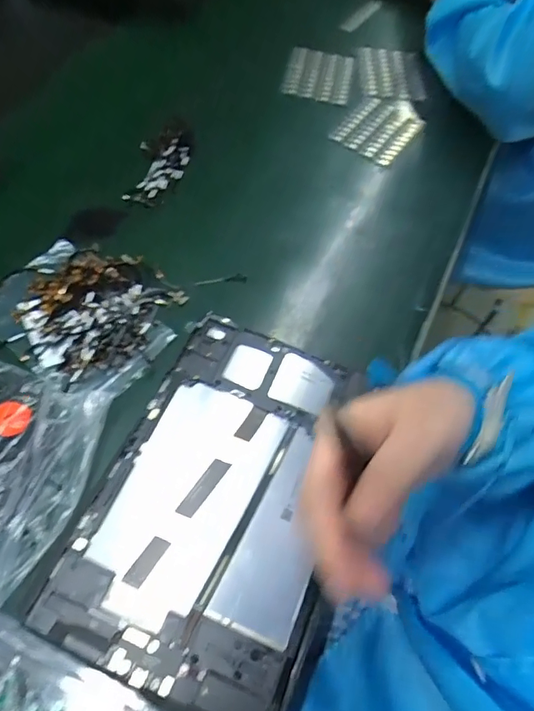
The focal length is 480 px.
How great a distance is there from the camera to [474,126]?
57.7cm

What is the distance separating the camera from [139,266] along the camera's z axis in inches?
17.10

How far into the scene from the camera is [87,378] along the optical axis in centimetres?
37.0

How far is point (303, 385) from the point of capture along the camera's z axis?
36.2 centimetres

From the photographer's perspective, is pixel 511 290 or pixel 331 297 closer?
pixel 331 297

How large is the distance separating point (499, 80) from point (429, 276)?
0.809 ft

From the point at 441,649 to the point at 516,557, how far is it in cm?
7.9

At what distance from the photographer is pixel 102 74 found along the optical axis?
85.1 cm

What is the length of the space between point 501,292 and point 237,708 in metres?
0.788

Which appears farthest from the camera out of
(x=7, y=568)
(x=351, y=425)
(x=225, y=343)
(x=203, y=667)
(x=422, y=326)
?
(x=422, y=326)

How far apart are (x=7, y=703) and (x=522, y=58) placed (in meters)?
0.677

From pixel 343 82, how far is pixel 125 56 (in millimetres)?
368

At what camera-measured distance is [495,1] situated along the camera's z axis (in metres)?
0.575

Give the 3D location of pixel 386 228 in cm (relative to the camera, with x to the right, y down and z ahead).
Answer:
(11.4, -12.1, 47.0)

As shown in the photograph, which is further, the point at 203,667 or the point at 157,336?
the point at 157,336

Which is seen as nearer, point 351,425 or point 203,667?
point 351,425

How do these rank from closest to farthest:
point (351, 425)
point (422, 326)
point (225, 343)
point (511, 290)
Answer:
1. point (351, 425)
2. point (225, 343)
3. point (422, 326)
4. point (511, 290)

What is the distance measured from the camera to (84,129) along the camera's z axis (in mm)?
1001

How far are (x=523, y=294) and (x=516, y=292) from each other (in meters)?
0.016

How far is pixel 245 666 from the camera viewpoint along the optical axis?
10.41 inches

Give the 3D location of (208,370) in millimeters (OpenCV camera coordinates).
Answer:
(-44, 11, 359)

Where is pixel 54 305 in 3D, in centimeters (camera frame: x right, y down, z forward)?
(-17.7, -4.2, 40.0)

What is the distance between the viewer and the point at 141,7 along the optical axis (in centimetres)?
67.2
